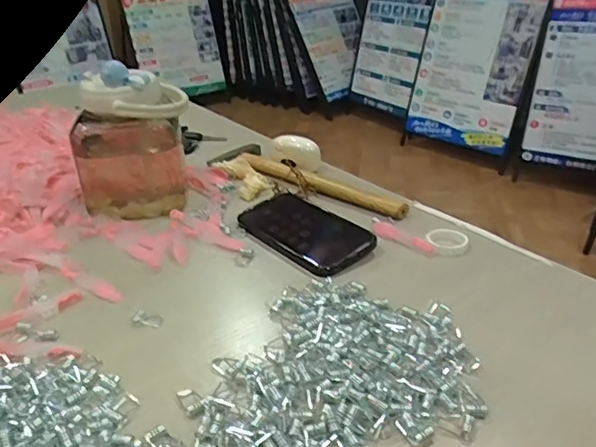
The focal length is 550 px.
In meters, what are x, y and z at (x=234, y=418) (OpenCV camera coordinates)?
(-0.040, 0.122, 0.340)

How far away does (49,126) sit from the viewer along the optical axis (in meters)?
0.827

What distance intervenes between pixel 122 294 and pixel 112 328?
0.138 feet

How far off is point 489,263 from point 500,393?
0.166 metres

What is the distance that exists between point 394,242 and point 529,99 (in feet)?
7.326

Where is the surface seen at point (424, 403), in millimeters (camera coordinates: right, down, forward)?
(80, 114, 345)

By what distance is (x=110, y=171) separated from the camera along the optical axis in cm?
69.3

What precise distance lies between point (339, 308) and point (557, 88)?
7.528ft

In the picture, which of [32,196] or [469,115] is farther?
[469,115]

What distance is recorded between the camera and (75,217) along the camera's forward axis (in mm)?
611

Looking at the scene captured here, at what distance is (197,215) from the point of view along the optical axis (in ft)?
1.969

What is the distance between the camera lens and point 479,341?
400 millimetres

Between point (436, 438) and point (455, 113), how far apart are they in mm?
2695

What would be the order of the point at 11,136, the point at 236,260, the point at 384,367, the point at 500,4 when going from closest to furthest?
the point at 384,367 → the point at 236,260 → the point at 11,136 → the point at 500,4

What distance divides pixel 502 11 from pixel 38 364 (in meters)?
2.544

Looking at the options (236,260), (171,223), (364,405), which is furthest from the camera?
(171,223)

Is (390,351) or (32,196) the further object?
(32,196)

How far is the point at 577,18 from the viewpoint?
2.210 meters

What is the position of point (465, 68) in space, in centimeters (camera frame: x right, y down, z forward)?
(83.5, -77.3, 272.4)

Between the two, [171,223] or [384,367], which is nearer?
[384,367]

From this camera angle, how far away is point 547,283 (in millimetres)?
476

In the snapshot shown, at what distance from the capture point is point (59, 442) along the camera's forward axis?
32.4 cm

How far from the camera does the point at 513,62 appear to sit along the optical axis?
2508 millimetres
